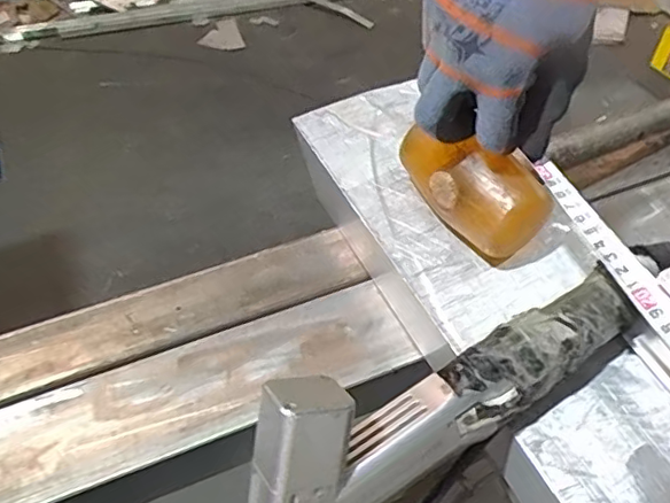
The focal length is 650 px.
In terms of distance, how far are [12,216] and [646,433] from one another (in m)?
1.323

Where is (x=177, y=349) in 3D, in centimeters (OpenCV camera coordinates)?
(-11.6, 7.2, 47.2)

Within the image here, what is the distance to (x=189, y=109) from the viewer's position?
63.88 inches

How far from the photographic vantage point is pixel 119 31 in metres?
1.871

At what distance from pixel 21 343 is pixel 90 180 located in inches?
41.33

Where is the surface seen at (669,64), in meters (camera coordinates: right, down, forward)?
(0.823, -0.459, 1.594)

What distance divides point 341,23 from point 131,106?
25.28 inches

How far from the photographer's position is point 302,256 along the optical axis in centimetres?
52.3

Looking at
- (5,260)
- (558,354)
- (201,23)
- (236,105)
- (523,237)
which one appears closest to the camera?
(558,354)

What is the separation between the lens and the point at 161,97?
167.9 cm

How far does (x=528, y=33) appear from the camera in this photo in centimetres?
35.9

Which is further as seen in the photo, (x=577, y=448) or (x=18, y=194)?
(x=18, y=194)

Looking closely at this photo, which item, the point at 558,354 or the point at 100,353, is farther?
the point at 100,353

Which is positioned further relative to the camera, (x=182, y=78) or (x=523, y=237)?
(x=182, y=78)

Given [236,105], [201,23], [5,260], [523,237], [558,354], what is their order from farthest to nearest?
[201,23], [236,105], [5,260], [523,237], [558,354]

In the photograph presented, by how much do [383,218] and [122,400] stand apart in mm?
226

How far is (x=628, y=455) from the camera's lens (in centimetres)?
37.1

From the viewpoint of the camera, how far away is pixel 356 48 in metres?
1.796

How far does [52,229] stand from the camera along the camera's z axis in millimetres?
1348

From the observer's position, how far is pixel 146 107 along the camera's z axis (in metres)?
1.650

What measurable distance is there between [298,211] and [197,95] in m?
0.480

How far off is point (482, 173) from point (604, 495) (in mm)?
204

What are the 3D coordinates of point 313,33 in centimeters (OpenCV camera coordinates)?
(-6.0, -61.7, 183.0)
